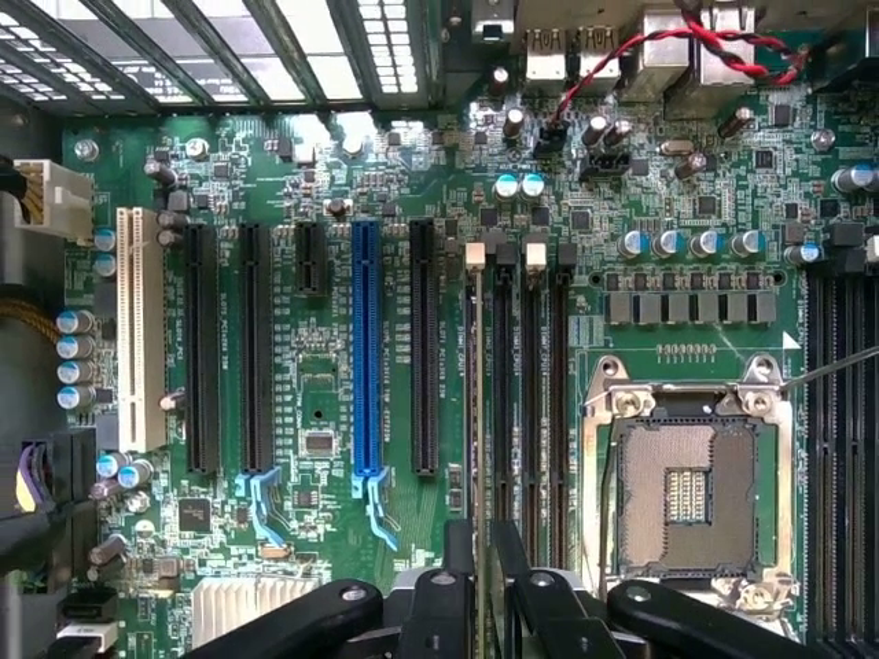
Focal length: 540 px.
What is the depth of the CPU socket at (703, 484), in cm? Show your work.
Real span ≈ 7.7 cm
Edges: (582, 486), (793, 484)
Span in the image = √((793 − 582)² + (486 − 484)²) = 211 px
Distance from the camera = focal length × real span ÷ span in the image = 540 × 7.7 ÷ 211 = 19.7 cm
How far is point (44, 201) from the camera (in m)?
0.177
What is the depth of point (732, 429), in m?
0.195
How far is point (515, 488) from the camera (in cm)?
19.7
